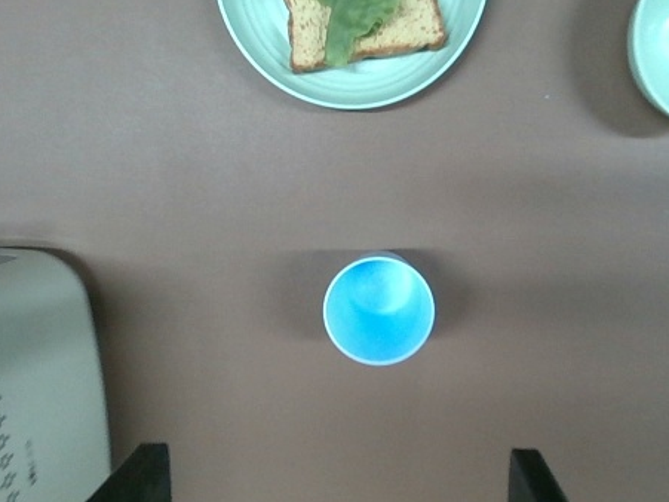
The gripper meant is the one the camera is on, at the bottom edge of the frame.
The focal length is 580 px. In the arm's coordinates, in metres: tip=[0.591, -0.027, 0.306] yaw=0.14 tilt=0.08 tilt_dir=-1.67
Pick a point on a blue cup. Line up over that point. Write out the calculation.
Blue cup: at (380, 303)
Going straight down, the gripper lands at: (371, 276)
Offset right in the image ≈ 0.007 m
Offset up in the image ≈ -0.023 m
Image right, in the arm's axes = (cos(yaw), sin(yaw)) = (cos(0.14), sin(0.14)) = (0.990, 0.140)
Image up, in the arm's axes = (-sin(yaw), cos(yaw)) = (-0.140, 0.990)
Move = offset right × image right + offset up × image up = 0.007 × (0.990, 0.140) + (-0.023) × (-0.140, 0.990) = (0.010, -0.022) m
Goal = tip + move = (0.591, -0.027) + (0.010, -0.022) = (0.601, -0.049) m
Distance to move = √(0.010² + (-0.022)²) = 0.024 m
Lined up already (within 0.02 m)? 0.024 ≥ 0.02, so no
